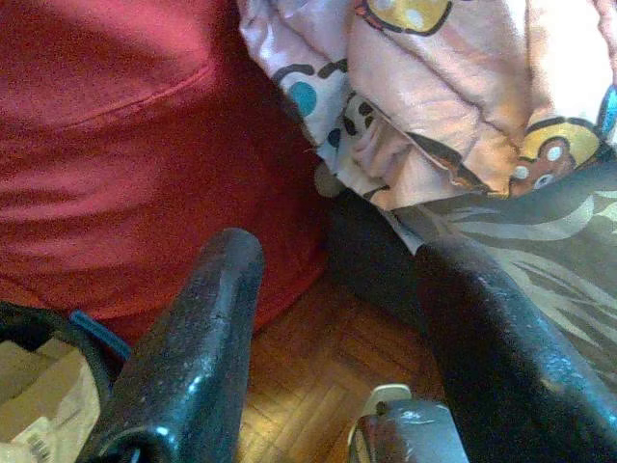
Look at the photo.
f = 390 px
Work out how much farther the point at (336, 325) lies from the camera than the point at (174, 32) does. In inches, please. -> Roughly 14 inches.
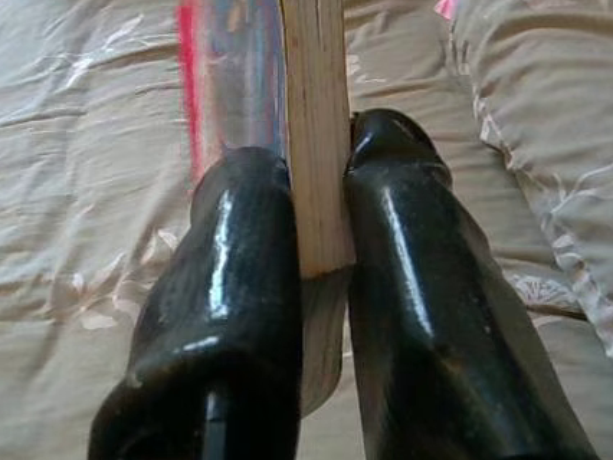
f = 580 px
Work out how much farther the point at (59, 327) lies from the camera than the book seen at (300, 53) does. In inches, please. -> Roughly 15 inches.
